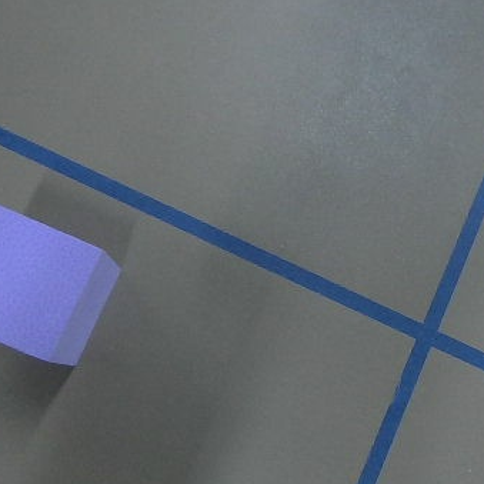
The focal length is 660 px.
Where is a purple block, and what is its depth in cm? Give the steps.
Position in the image: (29, 286)
Edge pixels: (4, 343), (53, 229)
Size in the image = sqrt((53 - 4)^2 + (343 - 229)^2) = 124 px
True size: about 6.0 cm
Distance from the camera = focal length * true size / size in the image = 660 * 6.0 / 124 = 31.9 cm
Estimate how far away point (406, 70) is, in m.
0.430
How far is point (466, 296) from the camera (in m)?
0.407
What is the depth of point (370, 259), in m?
0.404
